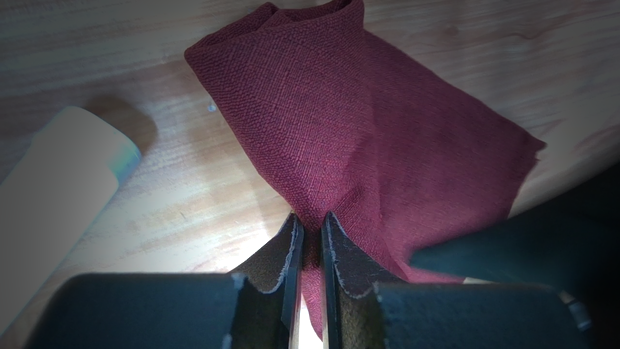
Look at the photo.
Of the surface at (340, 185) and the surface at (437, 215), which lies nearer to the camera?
surface at (340, 185)

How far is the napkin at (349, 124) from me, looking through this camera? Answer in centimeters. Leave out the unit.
13.5

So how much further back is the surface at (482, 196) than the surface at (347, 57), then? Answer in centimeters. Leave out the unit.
8.3

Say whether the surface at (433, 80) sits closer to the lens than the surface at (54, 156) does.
no

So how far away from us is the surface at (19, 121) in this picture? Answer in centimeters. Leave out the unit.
11.9

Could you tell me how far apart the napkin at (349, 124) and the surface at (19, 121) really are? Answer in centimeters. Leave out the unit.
12.9

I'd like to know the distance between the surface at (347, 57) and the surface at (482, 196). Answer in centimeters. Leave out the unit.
14.5

